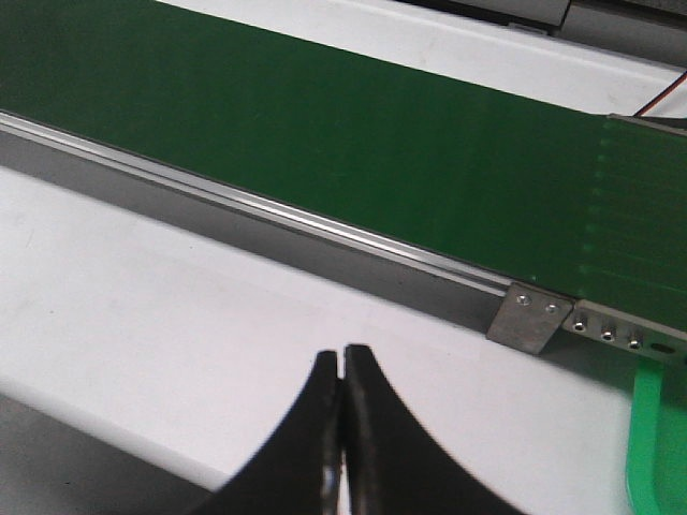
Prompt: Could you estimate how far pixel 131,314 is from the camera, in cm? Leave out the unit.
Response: 34.7

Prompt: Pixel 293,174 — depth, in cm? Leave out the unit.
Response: 32.6

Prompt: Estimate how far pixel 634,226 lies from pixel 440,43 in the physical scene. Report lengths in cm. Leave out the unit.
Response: 28.3

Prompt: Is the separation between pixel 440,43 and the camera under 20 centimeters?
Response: no

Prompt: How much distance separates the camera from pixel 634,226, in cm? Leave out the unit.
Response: 30.6

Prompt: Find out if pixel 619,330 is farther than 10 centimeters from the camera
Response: yes

